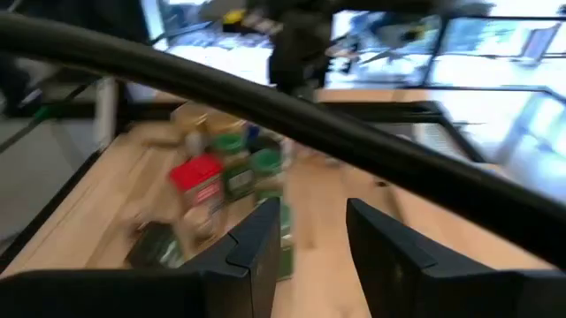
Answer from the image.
Give the depth of the green-lidded jar near <228, 145> relative to the camera. Tell me briefly.
0.407m or so.
My fingers vs the green-lidded jar near <228, 145>: how far apart, left to right? Tell me briefly.
0.097m to the left.
With a tolerance of 0.037m, is the gripper pointed at the green lid near <266, 158>? True or false?
false
gripper pushed 0.5m where it points... still short of the green lid near <266, 158>? True or false?
false
